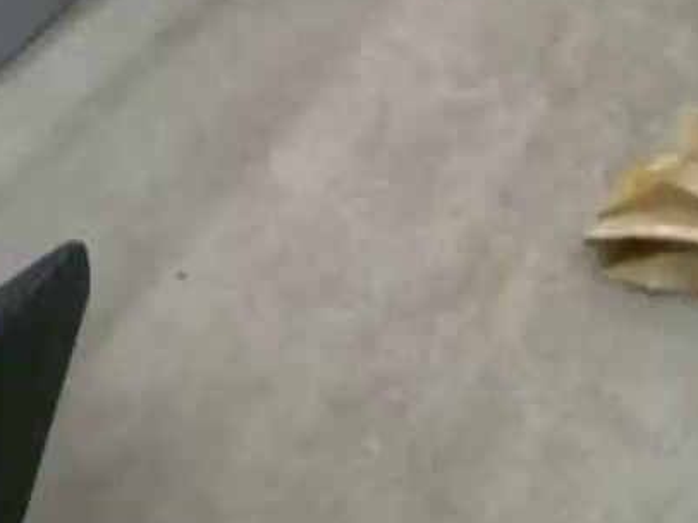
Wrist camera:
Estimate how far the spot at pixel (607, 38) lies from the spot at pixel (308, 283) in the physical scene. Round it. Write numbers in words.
Eleven inches
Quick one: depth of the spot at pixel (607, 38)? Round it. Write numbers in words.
Twenty-four inches
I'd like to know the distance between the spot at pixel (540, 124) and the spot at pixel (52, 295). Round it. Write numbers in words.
Twenty inches
